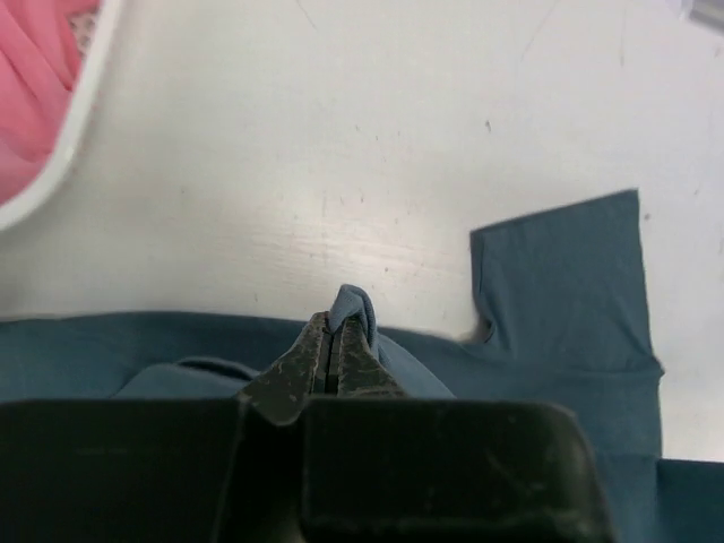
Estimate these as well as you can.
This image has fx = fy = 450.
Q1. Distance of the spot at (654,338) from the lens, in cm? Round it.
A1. 47

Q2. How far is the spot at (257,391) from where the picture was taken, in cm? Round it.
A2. 8

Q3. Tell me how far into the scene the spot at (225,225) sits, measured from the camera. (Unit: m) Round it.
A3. 0.35

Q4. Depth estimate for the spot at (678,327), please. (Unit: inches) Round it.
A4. 19

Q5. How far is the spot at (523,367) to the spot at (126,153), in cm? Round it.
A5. 39

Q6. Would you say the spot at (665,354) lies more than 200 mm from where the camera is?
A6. yes

